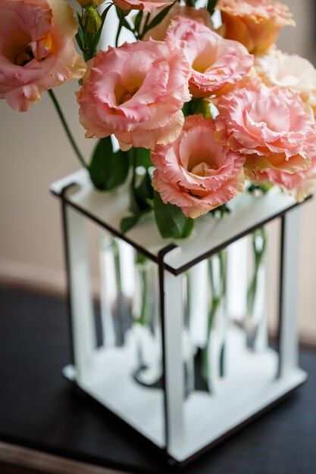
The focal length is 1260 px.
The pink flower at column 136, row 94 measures 6 centimetres across.
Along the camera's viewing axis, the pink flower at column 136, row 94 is 67 centimetres out.
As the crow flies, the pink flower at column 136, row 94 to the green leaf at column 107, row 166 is 13 centimetres.
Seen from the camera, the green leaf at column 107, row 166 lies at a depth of 80 centimetres.
